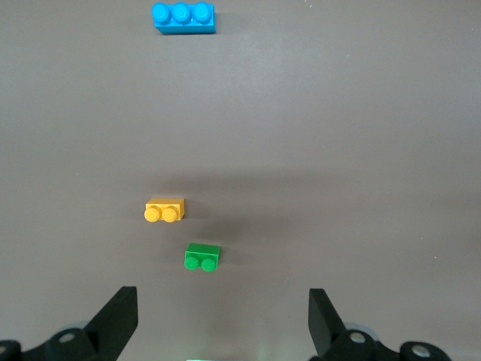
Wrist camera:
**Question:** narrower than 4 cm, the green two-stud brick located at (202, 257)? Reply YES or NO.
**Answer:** NO.

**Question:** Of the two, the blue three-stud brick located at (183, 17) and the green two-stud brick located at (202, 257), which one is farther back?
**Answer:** The green two-stud brick.

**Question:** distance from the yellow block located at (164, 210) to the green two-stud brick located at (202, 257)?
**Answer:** 11.4 cm.

